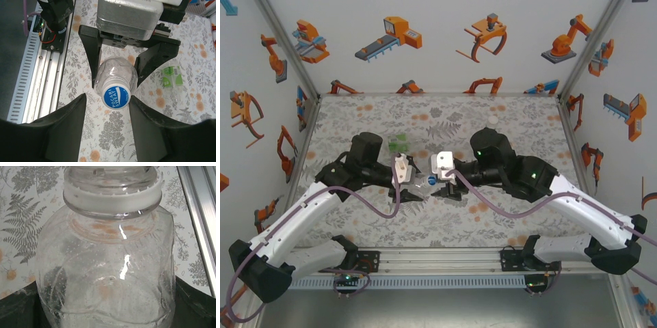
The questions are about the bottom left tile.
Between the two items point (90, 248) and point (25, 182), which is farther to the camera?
point (25, 182)

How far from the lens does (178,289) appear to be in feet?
0.35

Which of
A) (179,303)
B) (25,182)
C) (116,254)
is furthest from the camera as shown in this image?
(25,182)

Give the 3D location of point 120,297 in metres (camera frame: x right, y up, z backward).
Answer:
(0.004, -0.017, -0.078)

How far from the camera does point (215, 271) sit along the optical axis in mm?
359

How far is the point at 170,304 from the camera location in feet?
0.31

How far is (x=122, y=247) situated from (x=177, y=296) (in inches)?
1.77

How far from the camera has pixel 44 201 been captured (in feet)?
1.51

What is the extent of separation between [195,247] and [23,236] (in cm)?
31.1

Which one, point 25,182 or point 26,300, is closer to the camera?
point 26,300

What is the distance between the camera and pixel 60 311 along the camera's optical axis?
85 millimetres

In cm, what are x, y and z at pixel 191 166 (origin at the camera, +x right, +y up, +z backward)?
(15.3, 14.8, -42.2)

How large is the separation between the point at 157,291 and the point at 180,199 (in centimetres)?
35.2

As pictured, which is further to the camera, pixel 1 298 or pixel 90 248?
pixel 1 298

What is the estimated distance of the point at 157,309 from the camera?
85 mm

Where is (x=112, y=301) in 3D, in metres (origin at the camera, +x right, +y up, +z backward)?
(0.002, -0.018, -0.078)

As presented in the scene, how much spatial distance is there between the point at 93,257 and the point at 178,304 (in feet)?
0.16

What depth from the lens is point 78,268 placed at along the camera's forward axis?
0.08 m

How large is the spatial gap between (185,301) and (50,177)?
0.44 meters

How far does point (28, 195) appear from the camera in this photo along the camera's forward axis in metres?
0.47

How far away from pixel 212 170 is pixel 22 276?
0.39m

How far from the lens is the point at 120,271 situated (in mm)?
78

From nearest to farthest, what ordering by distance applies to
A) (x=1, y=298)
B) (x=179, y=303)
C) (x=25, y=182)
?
1. (x=179, y=303)
2. (x=1, y=298)
3. (x=25, y=182)
